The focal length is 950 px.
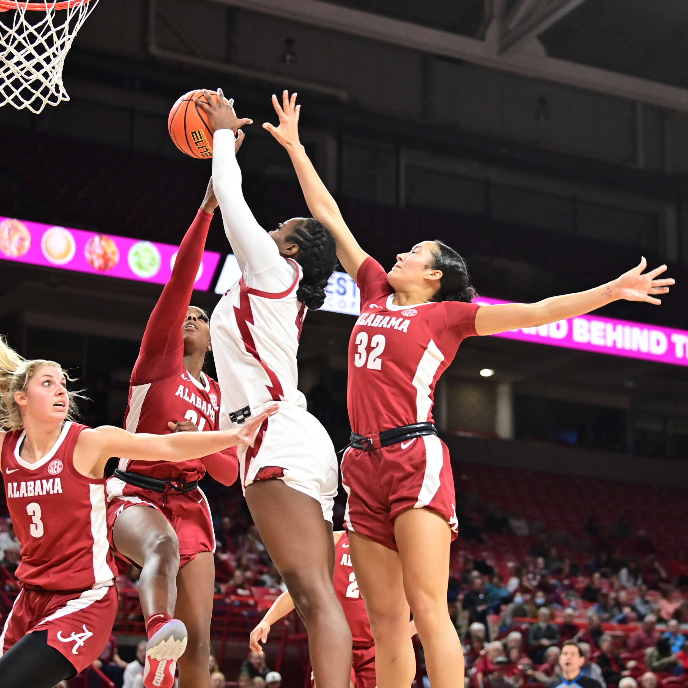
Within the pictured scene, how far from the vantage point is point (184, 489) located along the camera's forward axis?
4.30 metres

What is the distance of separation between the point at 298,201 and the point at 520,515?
8131 mm

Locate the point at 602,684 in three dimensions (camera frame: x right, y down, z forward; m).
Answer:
(2.81, 3.69, 10.33)

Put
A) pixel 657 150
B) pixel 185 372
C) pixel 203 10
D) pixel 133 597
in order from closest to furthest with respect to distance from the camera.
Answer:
pixel 185 372
pixel 133 597
pixel 203 10
pixel 657 150

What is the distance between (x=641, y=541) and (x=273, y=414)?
17.5 metres

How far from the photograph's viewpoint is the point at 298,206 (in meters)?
16.4

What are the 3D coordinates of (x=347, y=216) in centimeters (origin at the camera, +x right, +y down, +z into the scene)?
(6, -231, 1733)

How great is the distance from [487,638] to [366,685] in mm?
8135

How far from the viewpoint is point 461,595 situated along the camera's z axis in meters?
12.9

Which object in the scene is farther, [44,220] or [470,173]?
[470,173]

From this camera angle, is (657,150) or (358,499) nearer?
(358,499)

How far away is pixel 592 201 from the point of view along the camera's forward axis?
70.7 feet

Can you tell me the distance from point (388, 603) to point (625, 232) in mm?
19458

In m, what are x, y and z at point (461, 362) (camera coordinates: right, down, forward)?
(2.61, 0.41, 21.06)

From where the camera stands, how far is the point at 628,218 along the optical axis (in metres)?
21.8

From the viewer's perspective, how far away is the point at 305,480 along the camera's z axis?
3.40 meters

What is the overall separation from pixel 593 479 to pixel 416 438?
64.5ft

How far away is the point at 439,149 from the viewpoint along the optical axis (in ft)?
67.1

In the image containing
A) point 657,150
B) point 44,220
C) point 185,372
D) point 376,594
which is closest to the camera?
point 376,594

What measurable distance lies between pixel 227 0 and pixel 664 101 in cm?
799

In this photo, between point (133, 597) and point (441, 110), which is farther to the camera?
point (441, 110)

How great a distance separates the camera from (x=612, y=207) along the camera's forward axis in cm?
2158

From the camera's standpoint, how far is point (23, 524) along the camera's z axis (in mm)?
3467
